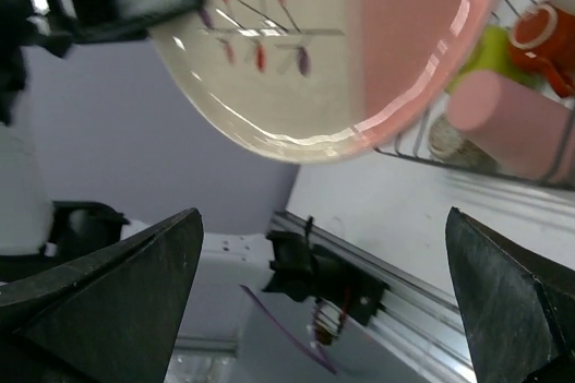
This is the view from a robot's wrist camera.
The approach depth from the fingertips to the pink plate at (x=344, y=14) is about 8.7 cm.
